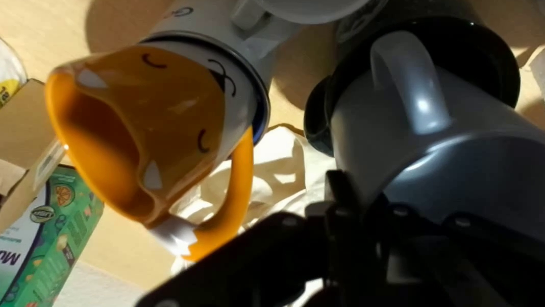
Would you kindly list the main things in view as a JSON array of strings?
["orange fox mug", "grey mug", "black mug", "white mugs", "green box", "brown cardboard", "crumpled pale material", "gripper"]
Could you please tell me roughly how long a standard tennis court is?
About 23.8 metres (78 feet)
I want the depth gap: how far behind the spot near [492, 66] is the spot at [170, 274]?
37.7 centimeters
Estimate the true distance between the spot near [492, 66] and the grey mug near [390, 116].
8.5 centimeters
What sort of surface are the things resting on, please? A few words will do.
A pale tan, flat surface
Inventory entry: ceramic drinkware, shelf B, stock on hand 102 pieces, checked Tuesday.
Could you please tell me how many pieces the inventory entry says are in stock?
The entry says there are 102 pieces in stock.
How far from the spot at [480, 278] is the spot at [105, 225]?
49.0 centimeters
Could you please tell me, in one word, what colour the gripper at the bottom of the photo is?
Black
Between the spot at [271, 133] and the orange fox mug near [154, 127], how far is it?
19.5 centimeters
